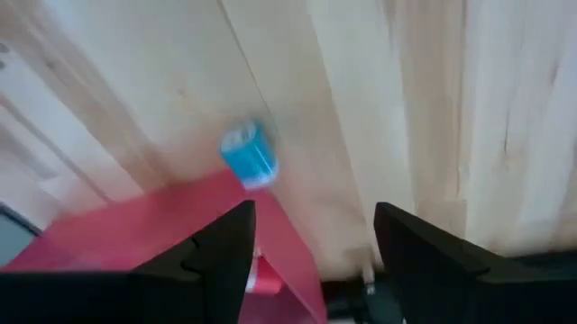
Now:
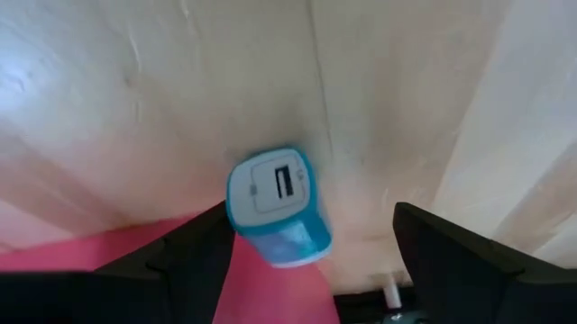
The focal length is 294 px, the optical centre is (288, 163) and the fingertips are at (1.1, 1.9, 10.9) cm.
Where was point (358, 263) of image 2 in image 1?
[334, 236]
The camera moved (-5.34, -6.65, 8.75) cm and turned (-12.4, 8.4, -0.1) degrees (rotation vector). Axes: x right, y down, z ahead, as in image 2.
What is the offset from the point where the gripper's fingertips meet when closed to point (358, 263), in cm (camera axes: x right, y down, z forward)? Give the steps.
In image 1: (334, 236)
Lens distortion: small
Corrected for the turn = (334, 236) rotated by (12.4, -8.4, 0.1) degrees = (290, 170)
Disparity in y = 170 - 263 = -93 px
Pixels from centre = 170 - 163 = 7 px
Depth = (focal length × move down - pixels from centre × move ahead) / disparity = (294 × (-6.65) - 7 × 8.75) / (-93) = (-1955.1 - 61.25) / (-93) = -2016.35 / (-93) = 21.7 cm
Right of the camera = (x - centre x) × depth / focal length = (358 - 288) × 21.7 / 294 = 5.2 cm
Down from the camera = (y - centre y) × depth / focal length = (263 - 163) × 21.7 / 294 = 7.4 cm
Offset = (right, down, depth) - fingertips = (5.2, 7.4, 21.7) - (1.1, 1.9, 10.9) = (4.1, 5.5, 10.8) cm
Between the fingers? no
